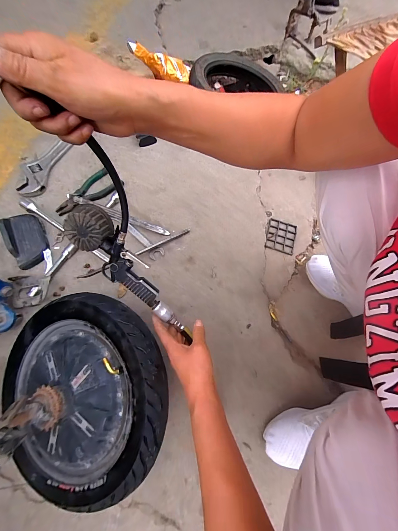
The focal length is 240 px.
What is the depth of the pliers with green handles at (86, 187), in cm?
66.5
